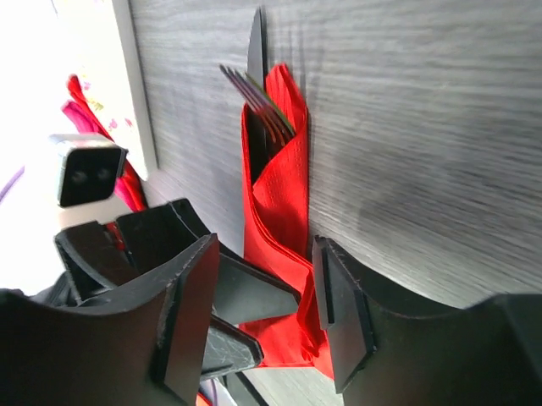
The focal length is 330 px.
far object point column 230, row 124 vs point column 244, row 358 ... Point column 230, row 124
viewer distance to point column 503, row 240 ... 10.0 centimeters
extra camera distance point column 254, row 32 compared to point column 444, row 188 ... 4.4 centimeters
point column 207, row 85 depth from viewpoint ... 21.1 centimeters
sensor-to-point column 258, row 85 distance ... 15.3 centimeters
straight-line distance point column 444, row 188 to point column 207, row 85 ... 15.8 centimeters
